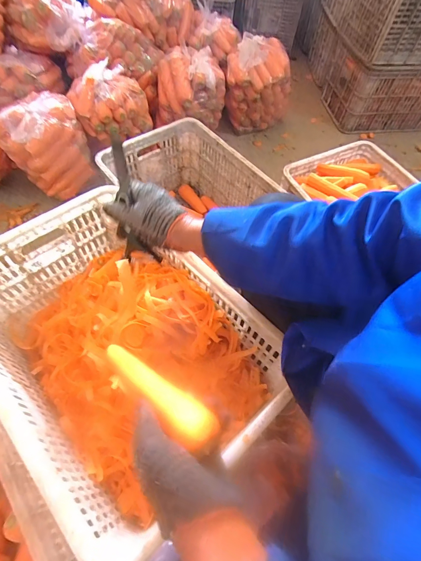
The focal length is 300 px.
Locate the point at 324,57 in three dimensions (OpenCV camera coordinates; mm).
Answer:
(632, -1236, 1674)

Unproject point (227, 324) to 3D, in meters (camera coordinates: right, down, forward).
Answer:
(0.037, 0.096, 0.663)

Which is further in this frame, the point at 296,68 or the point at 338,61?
the point at 296,68

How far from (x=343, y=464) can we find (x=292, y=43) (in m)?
2.349

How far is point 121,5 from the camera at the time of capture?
1.162 m

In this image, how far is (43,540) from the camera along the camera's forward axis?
43.0 cm

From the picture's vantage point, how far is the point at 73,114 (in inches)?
39.14

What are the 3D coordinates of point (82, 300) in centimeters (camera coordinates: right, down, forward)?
(-31.3, 4.8, 74.1)

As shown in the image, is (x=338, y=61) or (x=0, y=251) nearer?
(x=0, y=251)

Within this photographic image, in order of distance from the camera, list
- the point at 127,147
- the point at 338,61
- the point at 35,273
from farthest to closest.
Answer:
the point at 338,61 > the point at 127,147 > the point at 35,273

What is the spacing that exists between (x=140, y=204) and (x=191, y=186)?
77.8cm

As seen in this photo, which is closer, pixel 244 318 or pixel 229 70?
pixel 244 318

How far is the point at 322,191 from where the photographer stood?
2.715ft

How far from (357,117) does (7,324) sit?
1.586 m

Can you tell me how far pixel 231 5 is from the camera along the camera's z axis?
170.6cm

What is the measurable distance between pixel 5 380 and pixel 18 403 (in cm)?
5.4

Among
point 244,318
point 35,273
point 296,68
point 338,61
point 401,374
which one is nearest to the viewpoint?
point 401,374

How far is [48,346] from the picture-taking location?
730 millimetres

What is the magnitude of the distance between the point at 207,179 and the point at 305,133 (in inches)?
25.52

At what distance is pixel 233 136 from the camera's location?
4.316 ft

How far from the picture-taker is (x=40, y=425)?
518 millimetres

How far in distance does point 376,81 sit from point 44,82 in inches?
52.01

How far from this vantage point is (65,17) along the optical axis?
3.606 ft
